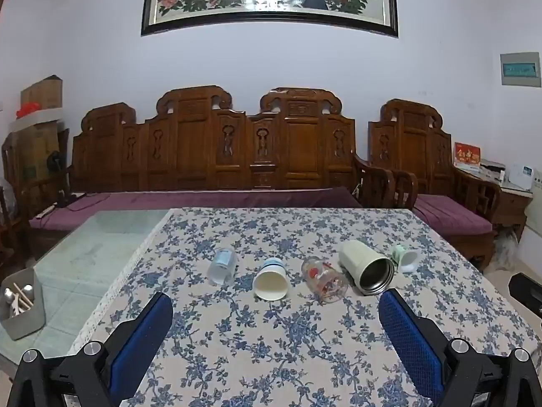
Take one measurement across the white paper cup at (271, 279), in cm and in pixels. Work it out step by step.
True size ≈ 7.3 cm
Endpoints: (258, 271), (288, 291)
Size in the image = √((288 - 258)² + (291 - 271)²) = 36 px
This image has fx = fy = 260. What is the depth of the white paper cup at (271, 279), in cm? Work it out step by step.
Distance = focal length × true size / size in the image = 260 × 7.3 / 36 = 52.7 cm
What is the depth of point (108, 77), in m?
1.408
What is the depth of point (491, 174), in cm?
141.3
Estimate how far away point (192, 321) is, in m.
0.446
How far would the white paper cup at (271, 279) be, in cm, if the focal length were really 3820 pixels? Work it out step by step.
Distance = focal length × true size / size in the image = 3820 × 7.3 / 36 = 774.6 cm
